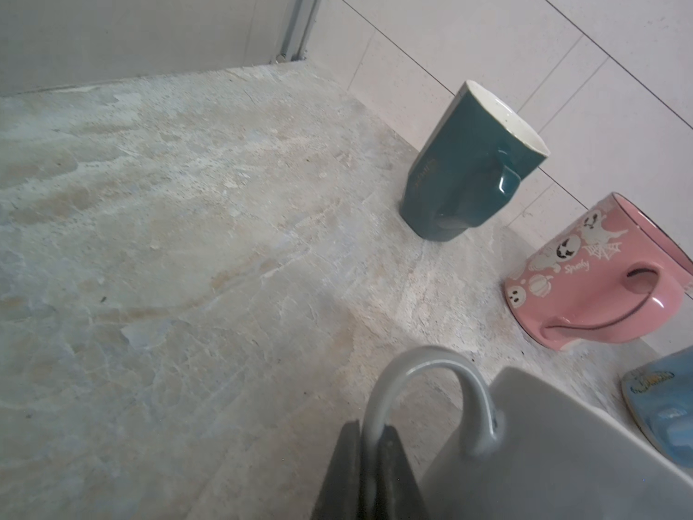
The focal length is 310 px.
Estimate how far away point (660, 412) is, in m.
0.272
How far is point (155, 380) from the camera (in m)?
0.127
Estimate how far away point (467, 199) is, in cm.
22.7
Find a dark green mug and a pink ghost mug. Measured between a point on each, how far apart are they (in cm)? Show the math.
Dark green mug: at (484, 149), depth ≈ 22.3 cm
Pink ghost mug: at (604, 284), depth ≈ 23.6 cm
Gap in the image plane ≈ 13.4 cm
Depth gap = 23.6 - 22.3 = 1.3 cm
Total distance = sqrt(gap in the image plane^2 + depth gap^2) = sqrt(13.4^2 + 1.3^2) = 13.5 cm
